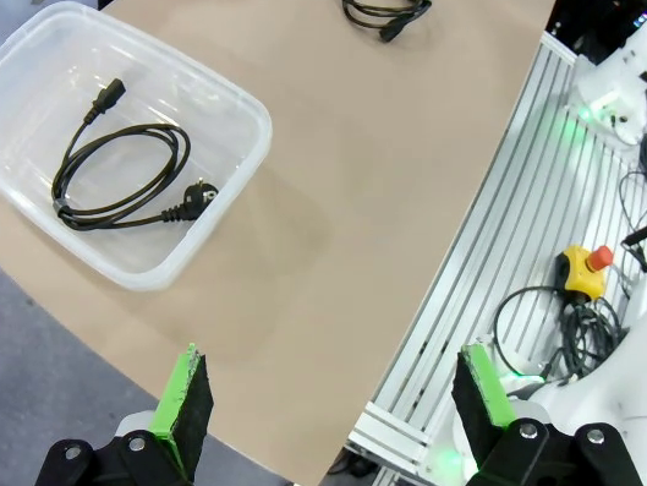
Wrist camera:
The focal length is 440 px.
The surface at (270, 218) sits 49.2cm from the camera.
The surface at (105, 320) sits 41.8cm from the camera.
The surface at (179, 213) sits 43.4cm from the camera.
The surface at (58, 339) sits 118.7cm from the camera.
